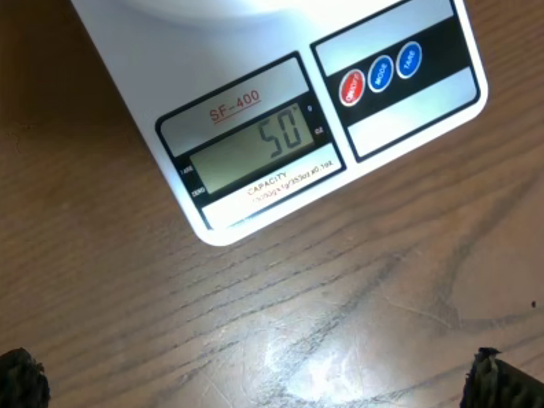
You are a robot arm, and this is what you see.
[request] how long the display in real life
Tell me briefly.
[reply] The actual length of the display is close to 5.0 centimeters.
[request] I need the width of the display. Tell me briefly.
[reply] From the image, the width of the display is estimated at 1.9 centimeters.
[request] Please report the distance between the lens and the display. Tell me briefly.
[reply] The range from the camera to the display is 19.1 centimeters.
